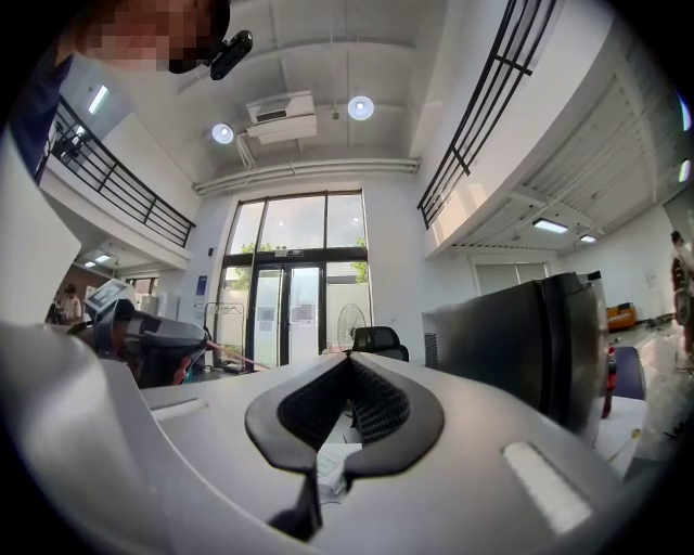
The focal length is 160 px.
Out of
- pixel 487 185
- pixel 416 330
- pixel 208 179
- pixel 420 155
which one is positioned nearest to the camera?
pixel 487 185

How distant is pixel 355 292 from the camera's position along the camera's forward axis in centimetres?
324.8

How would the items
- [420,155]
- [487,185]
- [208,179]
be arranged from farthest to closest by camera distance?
[208,179], [420,155], [487,185]

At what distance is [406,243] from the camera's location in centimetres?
322.9

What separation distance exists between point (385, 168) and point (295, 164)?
215.0cm

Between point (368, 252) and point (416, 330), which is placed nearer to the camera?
point (416, 330)

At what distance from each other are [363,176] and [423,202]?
5.362 feet

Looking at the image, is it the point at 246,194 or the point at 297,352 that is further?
the point at 246,194

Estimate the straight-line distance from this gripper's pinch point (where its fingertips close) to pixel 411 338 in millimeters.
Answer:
3065

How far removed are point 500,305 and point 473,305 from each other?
0.063 meters

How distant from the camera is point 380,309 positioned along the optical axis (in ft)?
9.596

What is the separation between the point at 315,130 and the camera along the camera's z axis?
2.919 meters

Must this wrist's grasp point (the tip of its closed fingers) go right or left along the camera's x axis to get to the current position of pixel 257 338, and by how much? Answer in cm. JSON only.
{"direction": "left", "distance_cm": 186.8}

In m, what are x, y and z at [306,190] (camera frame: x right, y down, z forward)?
(-1.102, -2.172, 3.899)

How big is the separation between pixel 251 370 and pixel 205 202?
4.803 m

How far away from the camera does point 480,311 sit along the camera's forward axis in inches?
9.45

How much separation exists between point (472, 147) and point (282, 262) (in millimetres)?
3895

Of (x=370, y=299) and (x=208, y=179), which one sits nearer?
(x=370, y=299)

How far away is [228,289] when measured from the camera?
3.269 m

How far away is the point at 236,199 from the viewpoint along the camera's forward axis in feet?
12.473

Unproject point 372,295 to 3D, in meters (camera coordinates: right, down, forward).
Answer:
(0.439, 0.399, 3.007)

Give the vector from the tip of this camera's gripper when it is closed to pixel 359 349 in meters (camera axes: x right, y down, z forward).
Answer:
(0.075, 0.439, 0.899)

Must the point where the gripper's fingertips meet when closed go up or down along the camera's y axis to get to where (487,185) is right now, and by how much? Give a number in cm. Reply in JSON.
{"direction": "up", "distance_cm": 101.3}

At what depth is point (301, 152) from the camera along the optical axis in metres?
3.914

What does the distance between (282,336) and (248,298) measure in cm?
109.2

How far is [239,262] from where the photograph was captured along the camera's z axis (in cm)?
339.7

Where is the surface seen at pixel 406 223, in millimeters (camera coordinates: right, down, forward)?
(1237, -1086, 3352)
